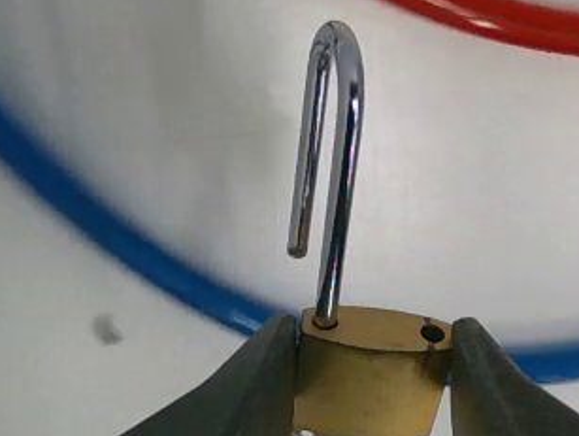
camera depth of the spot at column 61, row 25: 202 mm.
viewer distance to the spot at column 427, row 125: 224 mm.
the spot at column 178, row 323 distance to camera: 237 mm.
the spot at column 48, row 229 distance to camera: 221 mm.
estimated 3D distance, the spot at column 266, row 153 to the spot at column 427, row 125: 50 mm.
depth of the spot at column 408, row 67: 216 mm.
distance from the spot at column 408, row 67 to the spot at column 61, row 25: 96 mm.
